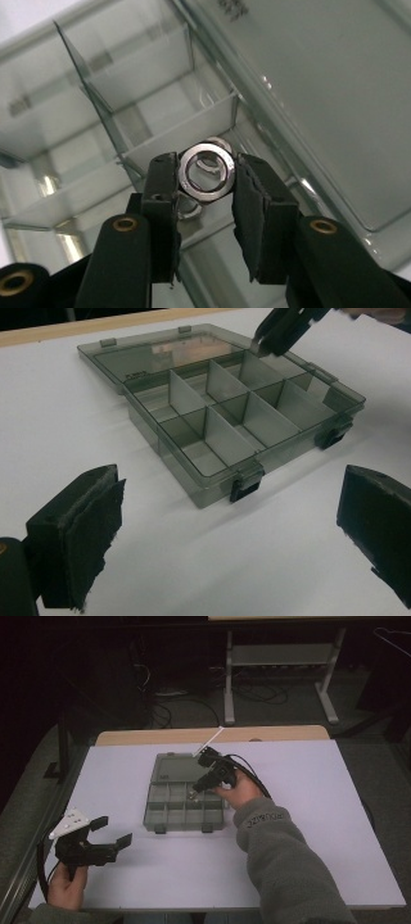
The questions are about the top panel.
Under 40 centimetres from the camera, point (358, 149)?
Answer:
Yes
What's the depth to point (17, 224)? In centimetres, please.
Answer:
Approx. 13.7 centimetres
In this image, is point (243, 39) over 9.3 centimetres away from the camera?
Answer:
Yes
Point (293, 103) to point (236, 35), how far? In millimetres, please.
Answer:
Approx. 61 millimetres
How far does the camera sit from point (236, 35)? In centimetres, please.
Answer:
Approx. 20.2 centimetres
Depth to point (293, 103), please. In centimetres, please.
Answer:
Approx. 18.7 centimetres
